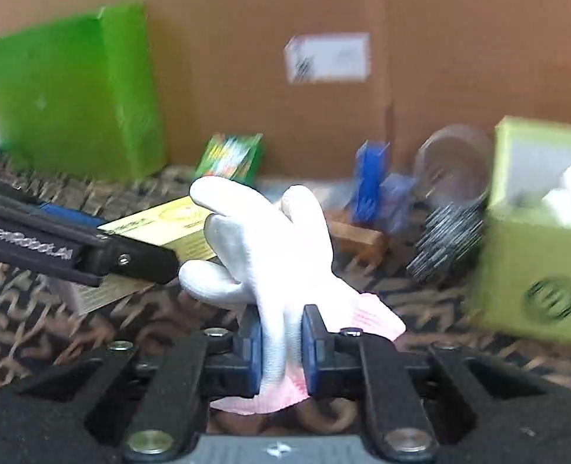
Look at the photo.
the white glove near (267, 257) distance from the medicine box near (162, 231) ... 108 millimetres
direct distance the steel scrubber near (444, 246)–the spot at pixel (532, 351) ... 99 millimetres
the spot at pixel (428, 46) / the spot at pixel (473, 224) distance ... 170 millimetres
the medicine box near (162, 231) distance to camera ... 233 millimetres
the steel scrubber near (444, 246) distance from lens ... 297 millimetres
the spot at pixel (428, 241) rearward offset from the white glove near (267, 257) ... 161 millimetres
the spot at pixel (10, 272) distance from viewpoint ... 352 millimetres
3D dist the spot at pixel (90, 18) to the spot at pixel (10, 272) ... 274 millimetres
